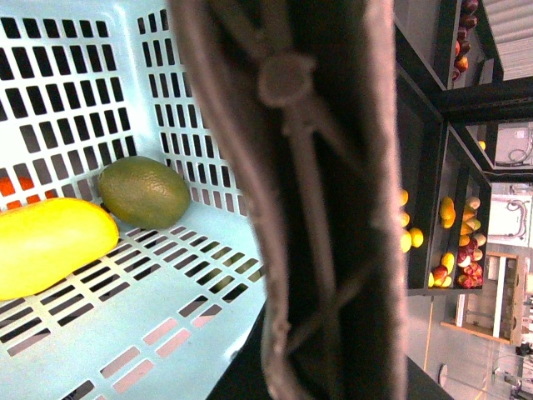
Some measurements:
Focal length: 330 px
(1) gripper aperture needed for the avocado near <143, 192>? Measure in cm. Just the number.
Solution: 7.5
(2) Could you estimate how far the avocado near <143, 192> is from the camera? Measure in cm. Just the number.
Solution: 27.8
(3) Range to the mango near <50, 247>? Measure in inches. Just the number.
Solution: 9.0
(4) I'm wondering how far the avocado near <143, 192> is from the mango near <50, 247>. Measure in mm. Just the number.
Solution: 79
